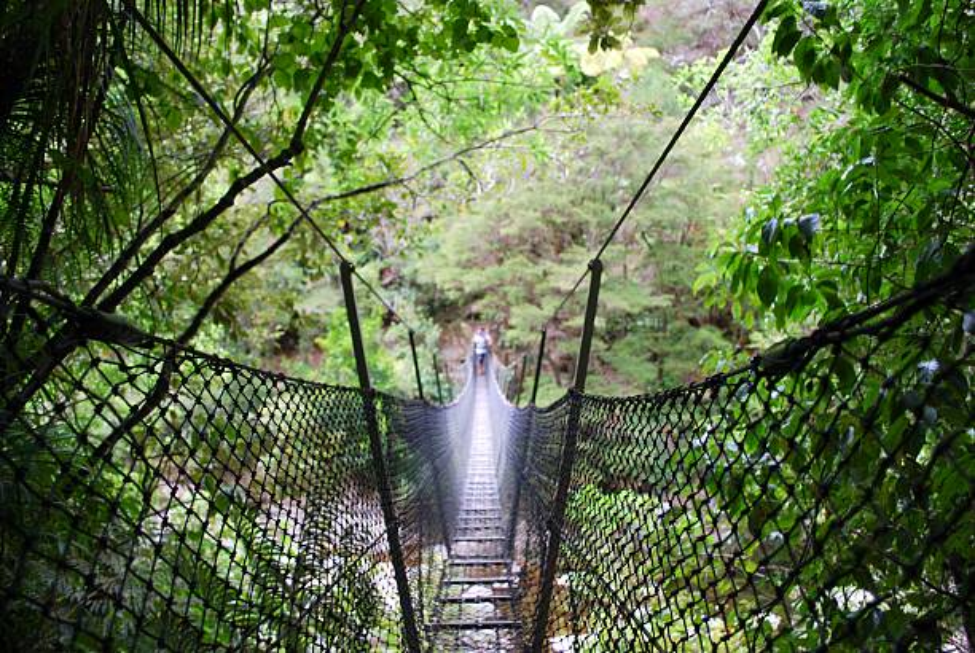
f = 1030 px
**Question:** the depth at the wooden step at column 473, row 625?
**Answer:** approximately 4.61 m

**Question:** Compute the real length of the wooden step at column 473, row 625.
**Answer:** approximately 0.38 m

